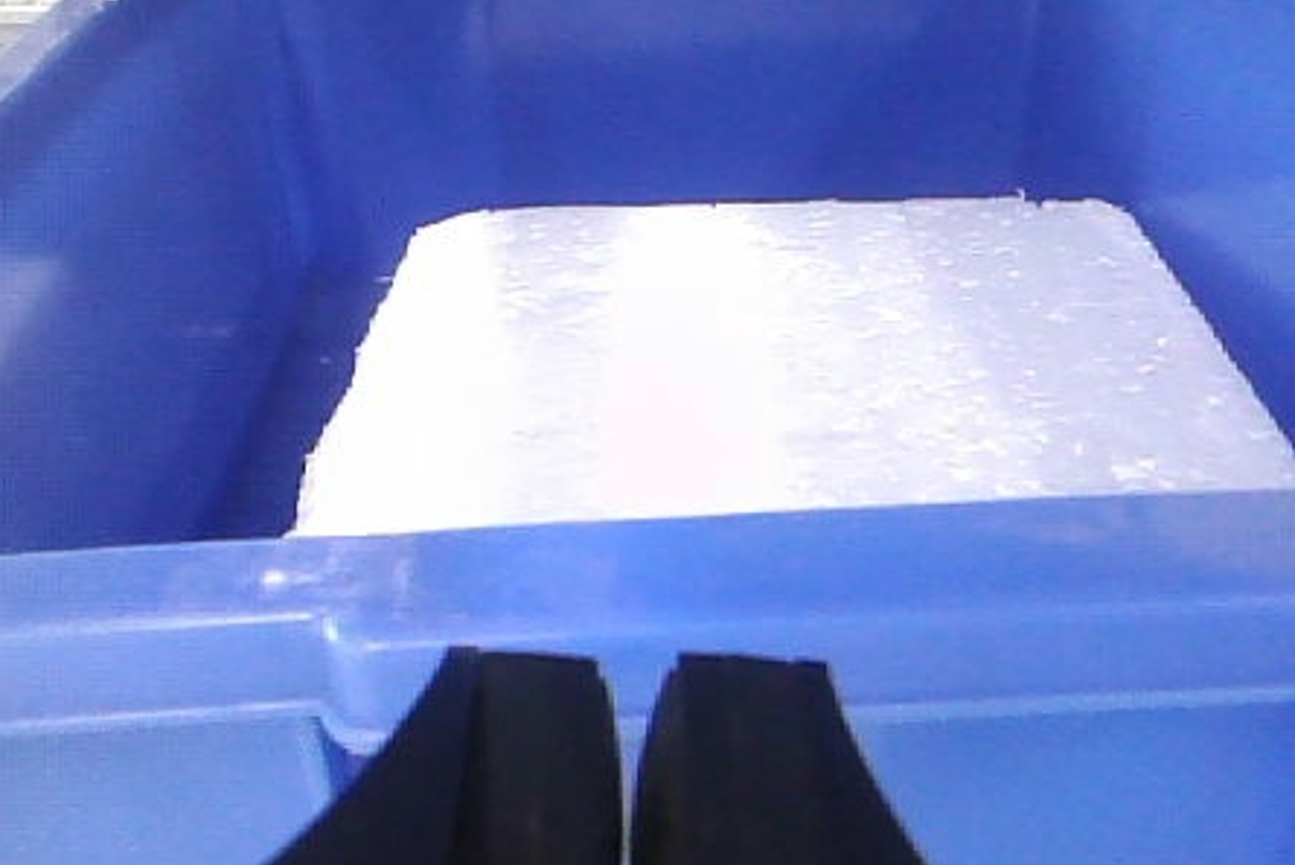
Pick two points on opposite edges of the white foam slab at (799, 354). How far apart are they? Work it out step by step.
Physical size ≈ 23.7 cm
Endpoints: (354, 376), (1212, 334)
Size in the image = sqrt((1212 - 354)^2 + (376 - 334)^2) = 859 px
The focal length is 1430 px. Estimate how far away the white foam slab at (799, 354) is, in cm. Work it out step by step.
Distance from the camera = focal length * physical size / size in the image = 1430 * 23.7 / 859 = 39.5 cm
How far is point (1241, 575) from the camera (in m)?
0.16
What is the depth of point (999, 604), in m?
0.15
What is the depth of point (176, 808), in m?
0.18
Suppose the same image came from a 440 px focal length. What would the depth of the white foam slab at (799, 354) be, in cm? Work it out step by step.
Distance from the camera = focal length * physical size / size in the image = 440 * 23.7 / 859 = 12.1 cm
